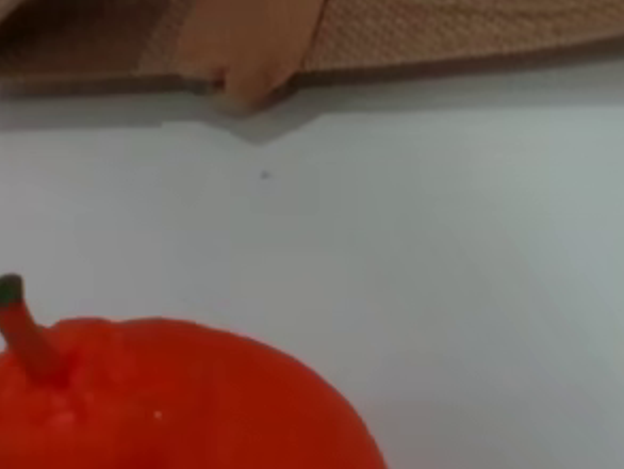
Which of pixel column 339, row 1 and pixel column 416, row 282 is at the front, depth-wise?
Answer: pixel column 416, row 282
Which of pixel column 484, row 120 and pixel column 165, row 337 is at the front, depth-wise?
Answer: pixel column 165, row 337
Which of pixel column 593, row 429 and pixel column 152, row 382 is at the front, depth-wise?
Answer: pixel column 152, row 382
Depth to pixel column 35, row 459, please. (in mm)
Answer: 219
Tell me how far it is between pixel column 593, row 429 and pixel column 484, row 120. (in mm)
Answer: 97
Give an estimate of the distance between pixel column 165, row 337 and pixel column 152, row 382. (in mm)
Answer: 15
